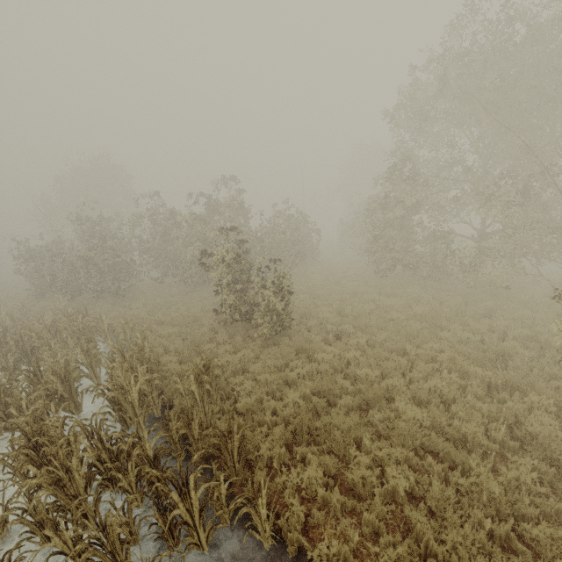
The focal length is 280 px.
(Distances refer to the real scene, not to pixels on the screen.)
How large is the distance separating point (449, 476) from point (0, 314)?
2120 centimetres

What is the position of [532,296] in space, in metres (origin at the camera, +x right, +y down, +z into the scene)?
(11.49, 0.70, 12.84)

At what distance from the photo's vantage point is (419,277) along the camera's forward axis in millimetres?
17344

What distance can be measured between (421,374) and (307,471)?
14.7ft

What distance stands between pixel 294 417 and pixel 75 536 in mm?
4452

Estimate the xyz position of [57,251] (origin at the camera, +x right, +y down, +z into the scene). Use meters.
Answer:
(-18.45, -2.43, 23.20)

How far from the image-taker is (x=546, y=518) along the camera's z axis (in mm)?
4406

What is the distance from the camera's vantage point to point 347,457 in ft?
18.8

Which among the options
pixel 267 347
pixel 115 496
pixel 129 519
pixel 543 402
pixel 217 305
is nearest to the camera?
pixel 129 519

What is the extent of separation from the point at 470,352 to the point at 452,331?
5.85 ft

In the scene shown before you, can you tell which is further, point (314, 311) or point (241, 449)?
point (314, 311)

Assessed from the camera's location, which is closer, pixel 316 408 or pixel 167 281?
pixel 316 408

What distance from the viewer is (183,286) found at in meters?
21.7

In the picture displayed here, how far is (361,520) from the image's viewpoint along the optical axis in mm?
4660

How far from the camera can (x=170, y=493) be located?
3.86m

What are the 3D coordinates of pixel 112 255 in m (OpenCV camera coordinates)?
(-10.91, -1.62, 18.23)

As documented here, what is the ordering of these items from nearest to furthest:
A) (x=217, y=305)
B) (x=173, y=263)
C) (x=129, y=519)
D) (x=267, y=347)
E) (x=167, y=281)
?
(x=129, y=519)
(x=267, y=347)
(x=217, y=305)
(x=173, y=263)
(x=167, y=281)

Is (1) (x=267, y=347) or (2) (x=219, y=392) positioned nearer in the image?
(2) (x=219, y=392)

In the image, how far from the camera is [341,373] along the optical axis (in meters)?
8.81

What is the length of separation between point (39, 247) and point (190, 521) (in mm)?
24790

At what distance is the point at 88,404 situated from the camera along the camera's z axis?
29.0 ft

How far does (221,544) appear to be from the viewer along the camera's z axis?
4.58 m
